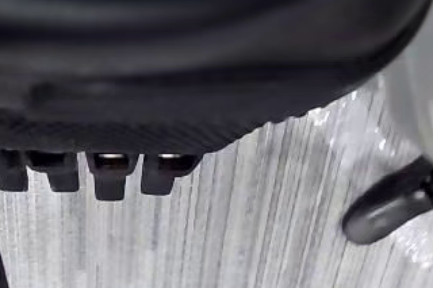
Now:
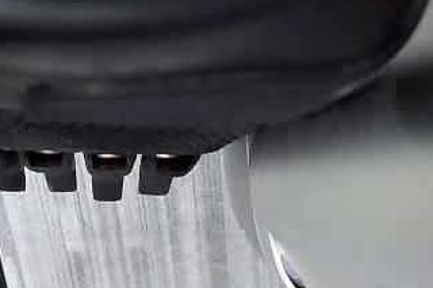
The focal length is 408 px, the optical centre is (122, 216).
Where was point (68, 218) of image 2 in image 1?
out of view
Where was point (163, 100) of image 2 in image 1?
on the gripper
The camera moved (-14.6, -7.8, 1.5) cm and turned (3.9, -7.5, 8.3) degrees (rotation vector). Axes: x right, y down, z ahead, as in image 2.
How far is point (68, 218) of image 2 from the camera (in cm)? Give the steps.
Same point in image 1: out of view, so can't triangulate
Estimated depth ≈ 75.8 cm
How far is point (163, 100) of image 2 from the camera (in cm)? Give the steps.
Same point in image 1: it moves with the camera, so can't triangulate
Estimated depth ≈ 6.2 cm
